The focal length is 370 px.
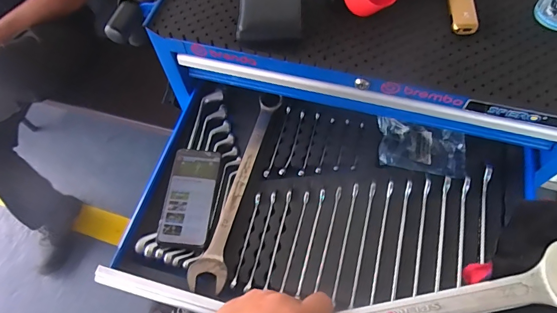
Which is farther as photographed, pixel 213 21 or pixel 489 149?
pixel 489 149

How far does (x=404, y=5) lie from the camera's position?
0.56m

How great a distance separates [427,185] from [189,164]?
38.5cm

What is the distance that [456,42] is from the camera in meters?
0.53

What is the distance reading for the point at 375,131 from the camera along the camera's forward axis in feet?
2.12

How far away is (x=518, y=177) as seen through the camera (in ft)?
2.02

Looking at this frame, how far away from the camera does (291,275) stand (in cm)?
54.6

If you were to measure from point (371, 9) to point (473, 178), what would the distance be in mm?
309

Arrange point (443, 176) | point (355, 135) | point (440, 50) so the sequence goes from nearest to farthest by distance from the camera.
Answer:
1. point (440, 50)
2. point (443, 176)
3. point (355, 135)

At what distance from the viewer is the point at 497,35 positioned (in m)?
0.53

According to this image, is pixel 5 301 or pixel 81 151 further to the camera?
pixel 81 151

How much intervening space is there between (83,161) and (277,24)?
1.38 meters

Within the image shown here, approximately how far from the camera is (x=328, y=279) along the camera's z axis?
540 millimetres

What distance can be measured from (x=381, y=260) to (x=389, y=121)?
23.9 centimetres

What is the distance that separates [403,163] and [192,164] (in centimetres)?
34.8

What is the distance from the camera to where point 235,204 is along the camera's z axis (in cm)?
58.6

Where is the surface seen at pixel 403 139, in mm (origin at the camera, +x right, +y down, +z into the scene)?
(210, -28, 628)

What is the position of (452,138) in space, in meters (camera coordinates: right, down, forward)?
(0.292, -0.031, 0.625)

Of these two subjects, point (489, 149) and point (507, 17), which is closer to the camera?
point (507, 17)

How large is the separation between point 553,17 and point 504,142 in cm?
19.7

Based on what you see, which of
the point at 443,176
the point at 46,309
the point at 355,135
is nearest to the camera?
the point at 443,176

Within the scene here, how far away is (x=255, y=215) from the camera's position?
1.923ft

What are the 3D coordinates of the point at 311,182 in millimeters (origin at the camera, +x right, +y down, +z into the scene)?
(54, 43, 614)
